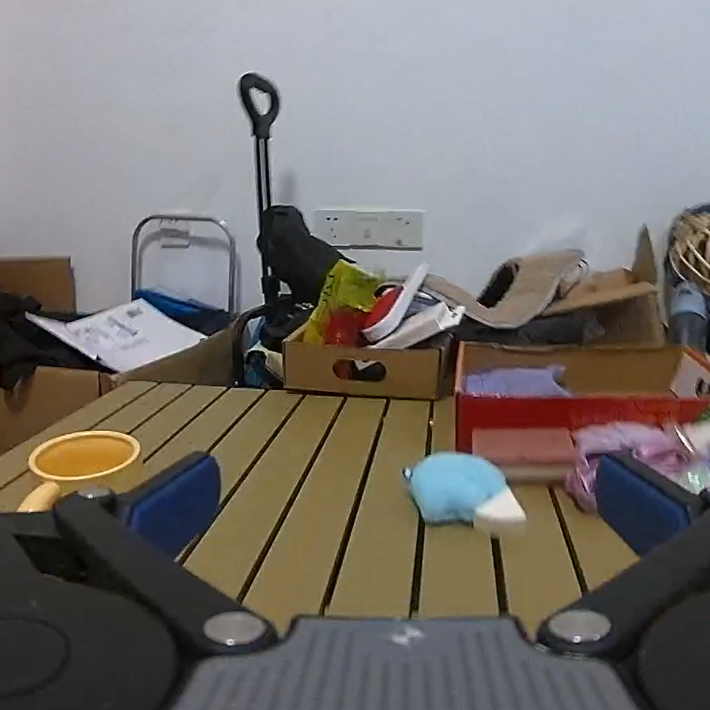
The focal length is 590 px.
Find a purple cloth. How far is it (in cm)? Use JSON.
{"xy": [538, 378], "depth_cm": 75.2}
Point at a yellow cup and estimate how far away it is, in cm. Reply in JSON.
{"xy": [86, 456], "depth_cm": 43.5}
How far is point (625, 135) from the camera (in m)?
1.288
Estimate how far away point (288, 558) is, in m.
0.419
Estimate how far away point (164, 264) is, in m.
1.447
